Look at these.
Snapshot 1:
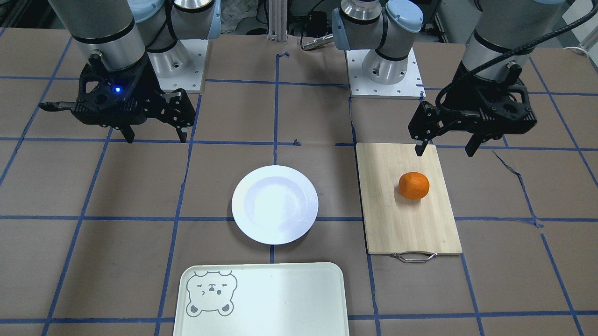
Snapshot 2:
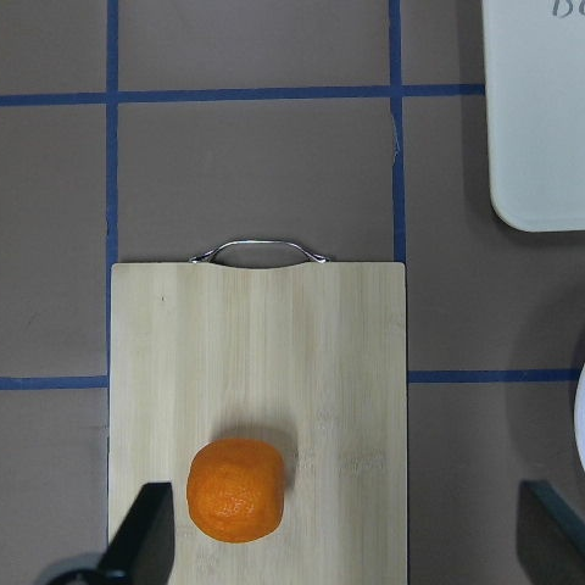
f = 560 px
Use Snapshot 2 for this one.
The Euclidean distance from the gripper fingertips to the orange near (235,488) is 24.9 centimetres.
